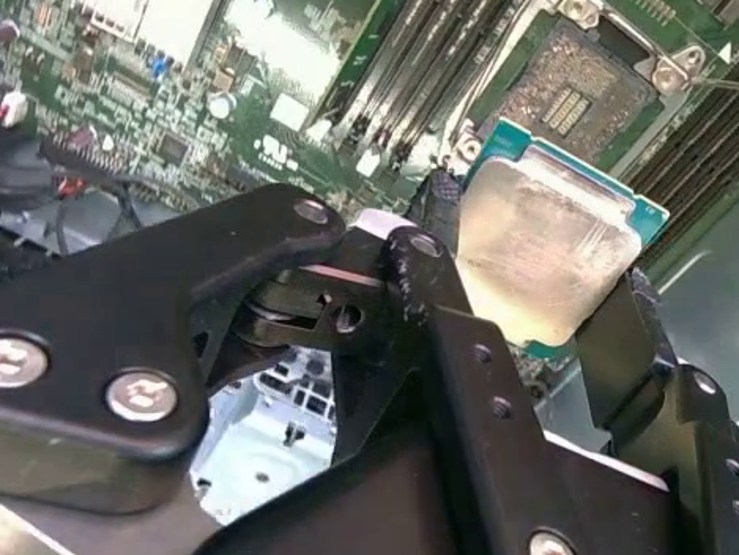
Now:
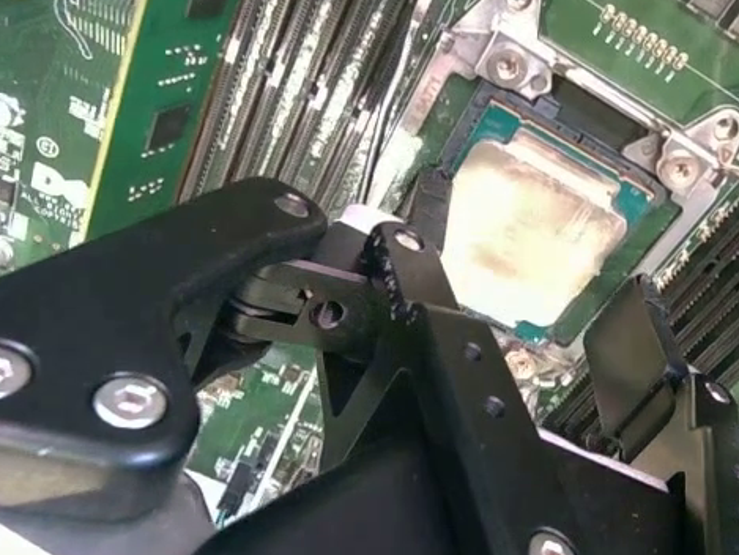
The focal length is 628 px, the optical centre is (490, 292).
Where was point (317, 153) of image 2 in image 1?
[452, 53]
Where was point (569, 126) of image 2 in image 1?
[605, 47]
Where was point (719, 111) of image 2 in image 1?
[690, 46]
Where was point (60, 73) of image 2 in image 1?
out of view
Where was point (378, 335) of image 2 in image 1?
on the gripper
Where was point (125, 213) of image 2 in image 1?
[348, 73]
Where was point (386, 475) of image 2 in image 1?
on the gripper
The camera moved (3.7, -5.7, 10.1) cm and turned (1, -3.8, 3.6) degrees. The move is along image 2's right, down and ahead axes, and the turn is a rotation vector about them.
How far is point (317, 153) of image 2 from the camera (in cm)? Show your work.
In image 1: (452, 53)
Lens distortion: small
Without the rotation = (452, 53) rotated by (-1, 3.8, -3.6) degrees = (479, 68)
Parallax in x = 479 - 317 = 162 px
Pixels from centre = 479 - 490 = -11 px
Depth = (focal length · move right - pixels from centre · move ahead) / parallax = (628 · 3.7 - (-11) · 10.1) / 162 = (2323.6 - (-111.1)) / 162 = 2434.7 / 162 = 15.0 cm
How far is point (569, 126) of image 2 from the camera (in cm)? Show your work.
In image 1: (605, 47)
Lens distortion: small
Without the rotation = (605, 47) rotated by (-1, 3.8, -3.6) degrees = (632, 48)
Parallax in y = 48 - 126 = -78 px
Pixels from centre = 48 - 292 = -244 px
Depth = (focal length · move down - pixels from centre · move ahead) / parallax = (628 · (-5.7) - (-244) · 10.1) / (-78) = (-3579.6 - (-2464.4)) / (-78) = -1115.2 / (-78) = 14.3 cm
